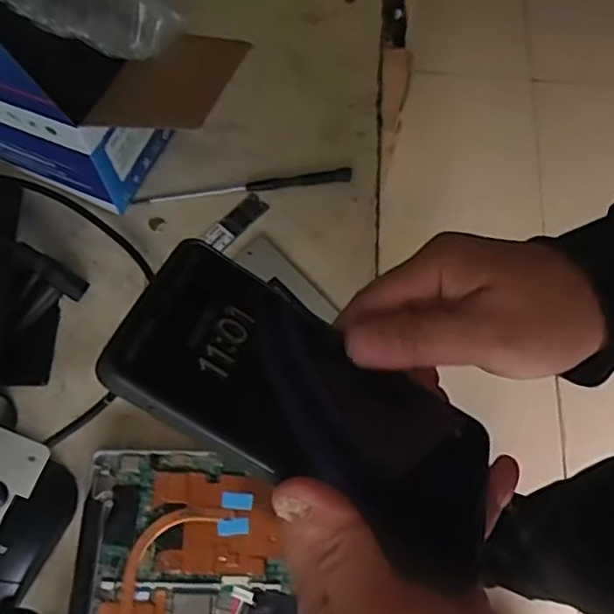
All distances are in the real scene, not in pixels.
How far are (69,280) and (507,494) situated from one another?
0.350 meters

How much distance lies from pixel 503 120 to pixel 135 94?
1377mm

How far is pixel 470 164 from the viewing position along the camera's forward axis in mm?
1625

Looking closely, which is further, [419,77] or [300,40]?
[419,77]

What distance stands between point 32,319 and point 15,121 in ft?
0.471

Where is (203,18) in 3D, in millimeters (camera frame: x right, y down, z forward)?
(-97, -270, 589)

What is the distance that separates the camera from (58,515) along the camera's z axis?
1.384 feet

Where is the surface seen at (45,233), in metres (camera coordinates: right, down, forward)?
(-0.212, -0.059, 0.509)

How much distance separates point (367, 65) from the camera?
0.580 metres

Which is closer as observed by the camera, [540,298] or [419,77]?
[540,298]

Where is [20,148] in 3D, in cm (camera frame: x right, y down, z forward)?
(-21.7, -12.0, 47.7)

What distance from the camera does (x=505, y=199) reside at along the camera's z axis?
1651 millimetres

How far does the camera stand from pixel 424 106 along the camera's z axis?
5.221 feet

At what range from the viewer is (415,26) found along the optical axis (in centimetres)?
154.2

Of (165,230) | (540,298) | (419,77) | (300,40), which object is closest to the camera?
(540,298)

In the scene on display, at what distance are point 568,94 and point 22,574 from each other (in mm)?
1601

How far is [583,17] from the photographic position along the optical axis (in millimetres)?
1482

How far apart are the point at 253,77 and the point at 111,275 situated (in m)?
0.218

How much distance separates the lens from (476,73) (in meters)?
1.557

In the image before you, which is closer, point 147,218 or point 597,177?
point 147,218

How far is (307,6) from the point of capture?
1.999 feet

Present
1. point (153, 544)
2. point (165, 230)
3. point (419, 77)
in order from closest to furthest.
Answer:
point (153, 544), point (165, 230), point (419, 77)

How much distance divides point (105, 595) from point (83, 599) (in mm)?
17
